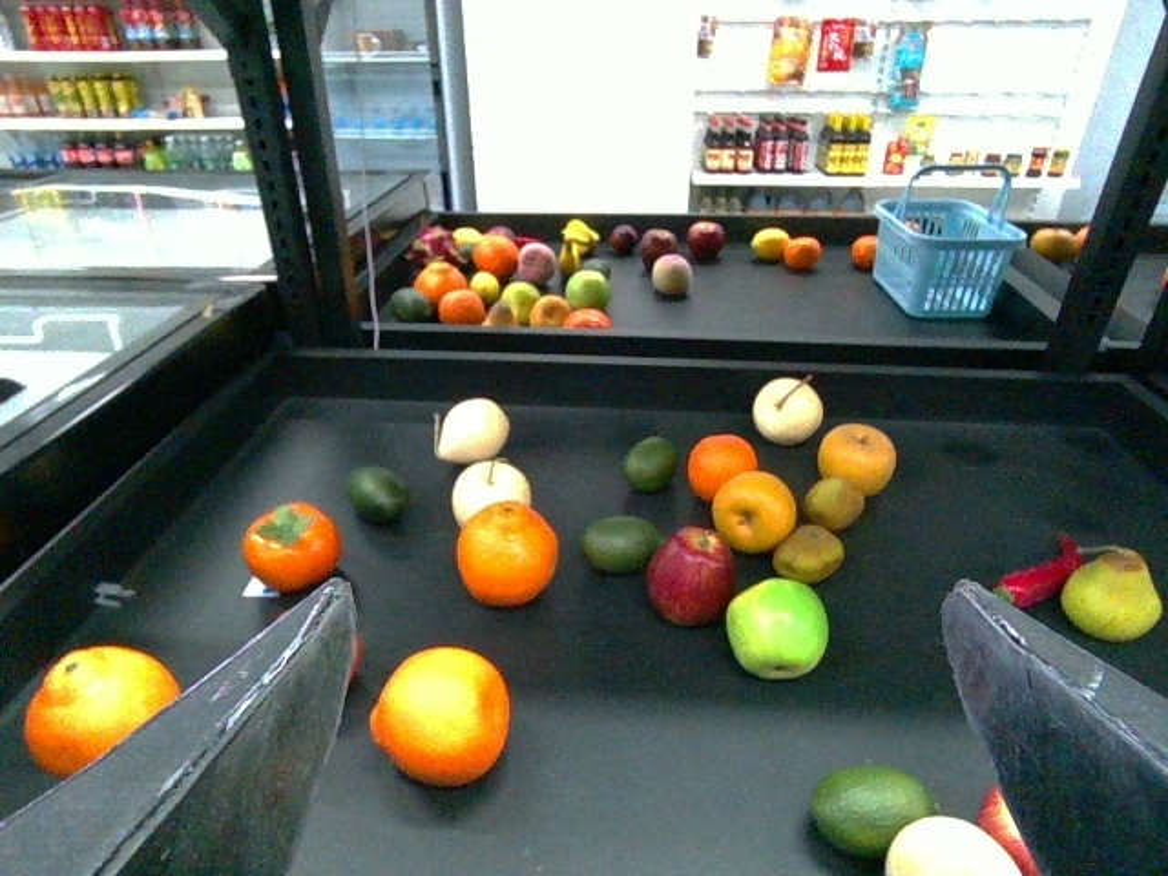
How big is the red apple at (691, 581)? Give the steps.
Actual span ≈ 8.9 cm
Endpoints: (691, 526), (691, 625)
Span in the image = 625 − 526 = 99 px
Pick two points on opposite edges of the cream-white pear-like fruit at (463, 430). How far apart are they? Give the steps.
Actual span ≈ 8.8 cm
Endpoints: (437, 430), (508, 430)
Span in the image = 508 − 437 = 71 px
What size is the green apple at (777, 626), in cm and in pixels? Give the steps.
Actual span ≈ 8.2 cm
Endpoints: (777, 577), (777, 677)
Span in the image = 677 − 577 = 100 px
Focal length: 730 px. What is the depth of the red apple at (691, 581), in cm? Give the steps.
Distance = focal length × actual span ÷ span in the image = 730 × 8.9 ÷ 99 = 65.6 cm
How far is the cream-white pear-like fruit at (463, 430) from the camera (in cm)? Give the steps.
Distance = focal length × actual span ÷ span in the image = 730 × 8.8 ÷ 71 = 90.5 cm
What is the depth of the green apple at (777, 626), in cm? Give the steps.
Distance = focal length × actual span ÷ span in the image = 730 × 8.2 ÷ 100 = 59.9 cm
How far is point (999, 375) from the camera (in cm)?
100.1
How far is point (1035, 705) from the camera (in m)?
0.083
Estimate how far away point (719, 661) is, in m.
0.638
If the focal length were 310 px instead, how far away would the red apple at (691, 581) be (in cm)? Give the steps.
Distance = focal length × actual span ÷ span in the image = 310 × 8.9 ÷ 99 = 27.9 cm
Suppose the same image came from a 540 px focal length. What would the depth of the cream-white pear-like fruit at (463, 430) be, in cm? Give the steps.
Distance = focal length × actual span ÷ span in the image = 540 × 8.8 ÷ 71 = 66.9 cm
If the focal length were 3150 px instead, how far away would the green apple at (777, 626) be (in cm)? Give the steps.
Distance = focal length × actual span ÷ span in the image = 3150 × 8.2 ÷ 100 = 258.3 cm
